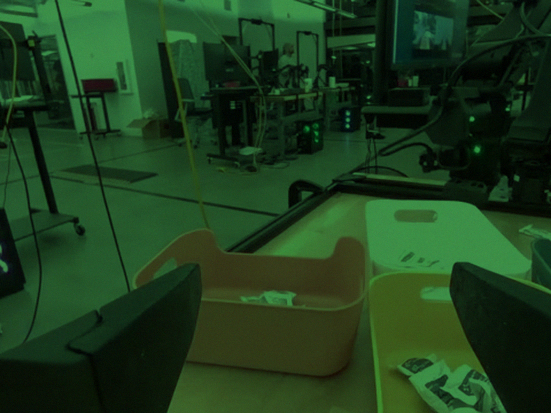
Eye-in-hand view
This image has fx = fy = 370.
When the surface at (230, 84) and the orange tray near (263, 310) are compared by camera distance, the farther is the surface at (230, 84).
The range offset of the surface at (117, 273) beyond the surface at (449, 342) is 1.6 m.
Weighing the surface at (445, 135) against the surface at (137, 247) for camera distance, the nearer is the surface at (445, 135).
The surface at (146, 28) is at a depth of 4.8 m.
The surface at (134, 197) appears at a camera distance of 3.0 m.
